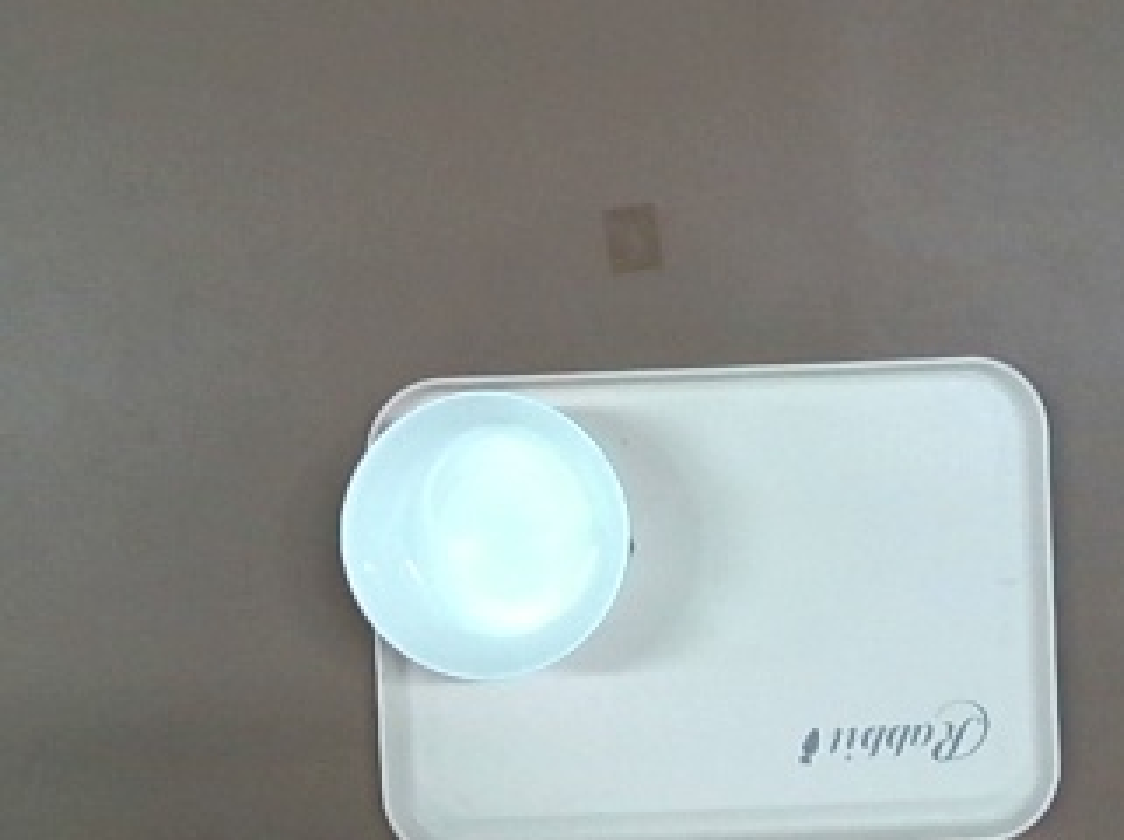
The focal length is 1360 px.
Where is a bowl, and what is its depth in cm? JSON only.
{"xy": [488, 533], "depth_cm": 59.7}
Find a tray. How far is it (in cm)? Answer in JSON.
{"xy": [849, 558], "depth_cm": 61.5}
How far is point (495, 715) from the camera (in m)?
0.615
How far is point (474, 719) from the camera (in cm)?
61.5
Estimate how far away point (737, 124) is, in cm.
61.5
